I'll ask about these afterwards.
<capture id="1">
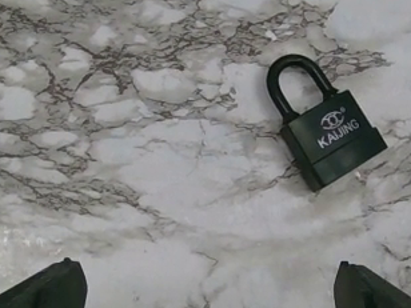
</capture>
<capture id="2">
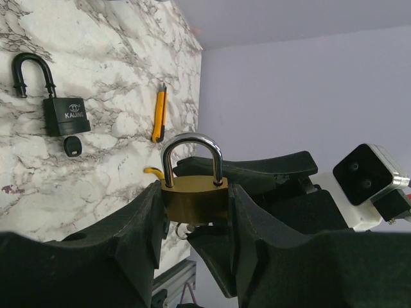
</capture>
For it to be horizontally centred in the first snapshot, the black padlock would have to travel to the left.
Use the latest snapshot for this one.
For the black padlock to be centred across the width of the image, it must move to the right.
